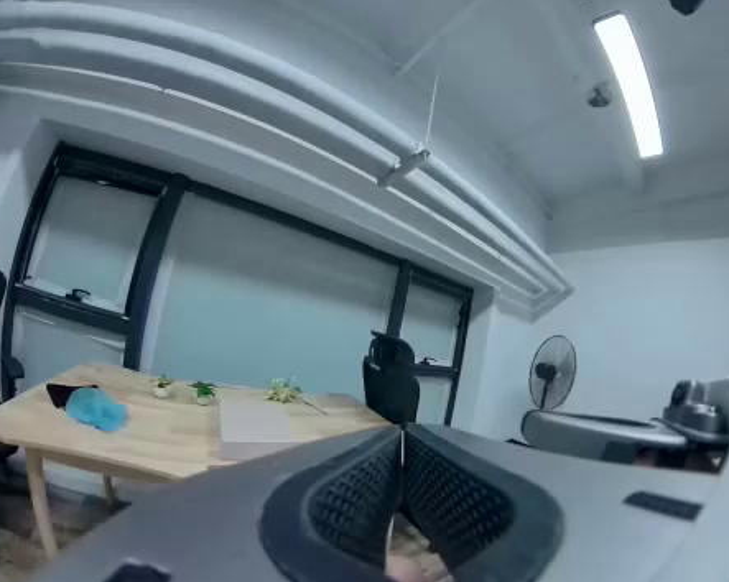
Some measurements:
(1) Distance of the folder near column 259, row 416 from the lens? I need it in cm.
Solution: Roughly 74.4 cm.
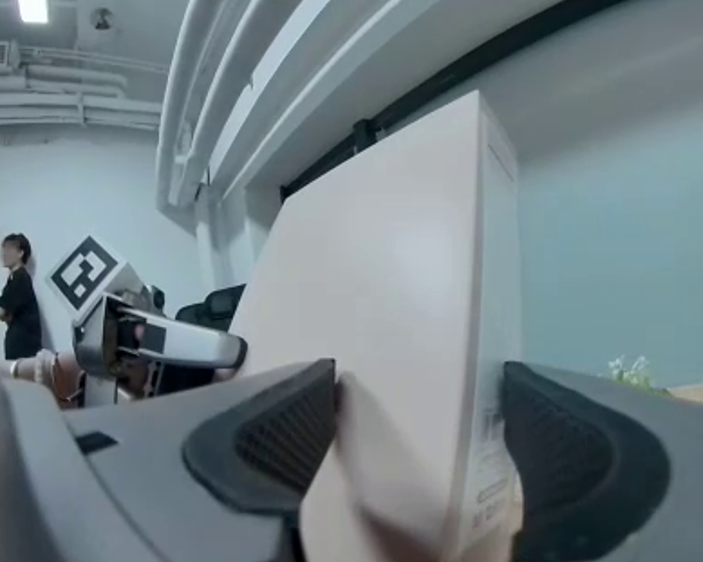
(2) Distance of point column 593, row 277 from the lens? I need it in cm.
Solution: Roughly 61.8 cm.
